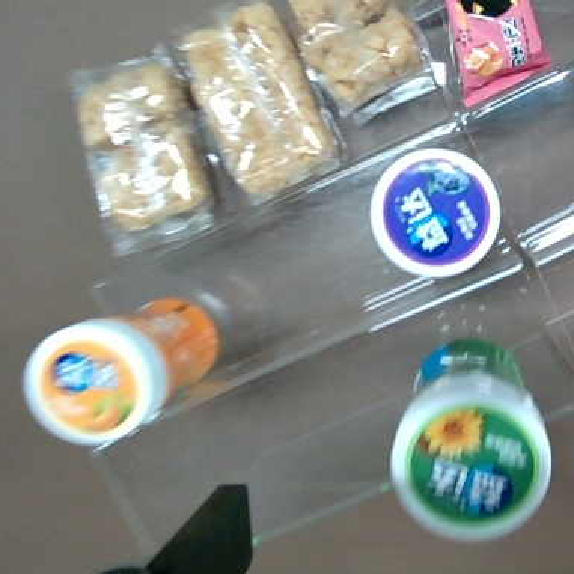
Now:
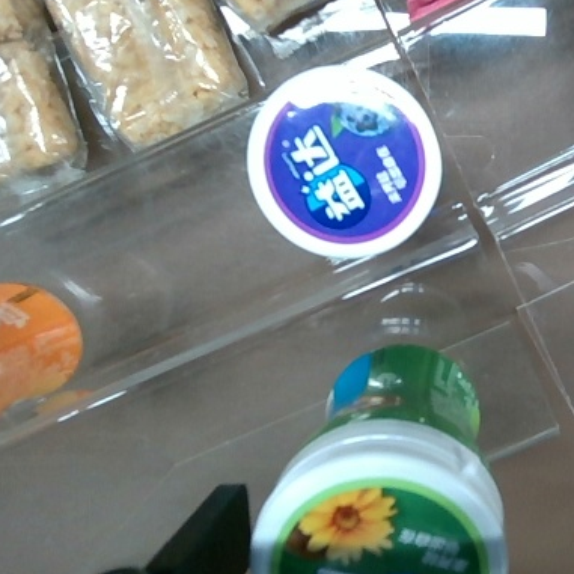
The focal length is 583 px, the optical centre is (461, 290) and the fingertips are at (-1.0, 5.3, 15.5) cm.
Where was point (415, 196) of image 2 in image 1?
[482, 234]
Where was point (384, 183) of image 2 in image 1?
[462, 225]
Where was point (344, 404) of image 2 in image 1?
[434, 375]
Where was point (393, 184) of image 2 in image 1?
[468, 226]
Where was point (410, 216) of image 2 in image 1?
[479, 247]
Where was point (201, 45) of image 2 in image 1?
[307, 122]
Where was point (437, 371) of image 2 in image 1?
[496, 353]
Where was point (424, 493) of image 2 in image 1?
[501, 412]
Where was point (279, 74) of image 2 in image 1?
[362, 140]
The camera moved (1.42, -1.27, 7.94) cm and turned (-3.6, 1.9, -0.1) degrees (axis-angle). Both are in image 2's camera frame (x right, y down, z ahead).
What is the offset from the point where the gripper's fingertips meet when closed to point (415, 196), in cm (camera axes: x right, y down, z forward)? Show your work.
In image 1: (482, 234)
Lens distortion: small
Corrected for the turn = (482, 234) rotated by (3.6, -1.9, 0.1) degrees = (463, 197)
Disparity in x = 463 - 415 = 48 px
Pixels from centre = 463 - 461 = 2 px
Depth = (focal length * move right - pixels from centre * move ahead) / disparity = (583 * 1.42 - 2 * 7.94) / 48 = (827.86 - 15.88) / 48 = 811.98 / 48 = 16.9 cm
Right of the camera = (x - centre x) * depth / focal length = (415 - 461) * 16.9 / 583 = -1.3 cm
Down from the camera = (y - centre y) * depth / focal length = (196 - 290) * 16.9 / 583 = -2.7 cm
From the fingertips = (right, down, depth) - fingertips = (-1.3, -2.7, 16.9) - (-1.0, 5.3, 15.5) = (-0.3, -8.0, 1.4) cm
Would closing now pinch that exact spot? no
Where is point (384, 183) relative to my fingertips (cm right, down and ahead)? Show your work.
In image 1: (462, 225)
Lens distortion: small
Corrected for the turn = (462, 225) rotated by (3.6, -1.9, 0.1) degrees = (443, 188)
Disparity in x = 443 - 384 = 59 px
Pixels from centre = 443 - 461 = -18 px
Depth = (focal length * move right - pixels from centre * move ahead) / disparity = (583 * 1.42 - (-18) * 7.94) / 59 = (827.86 - (-142.92)) / 59 = 970.78 / 59 = 16.5 cm
Right of the camera = (x - centre x) * depth / focal length = (384 - 461) * 16.5 / 583 = -2.2 cm
Down from the camera = (y - centre y) * depth / focal length = (183 - 290) * 16.5 / 583 = -3.0 cm
From the fingertips = (right, down, depth) - fingertips = (-2.2, -3.0, 16.5) - (-1.0, 5.3, 15.5) = (-1.2, -8.3, 1.0) cm
Would closing now pinch that exact spot? no
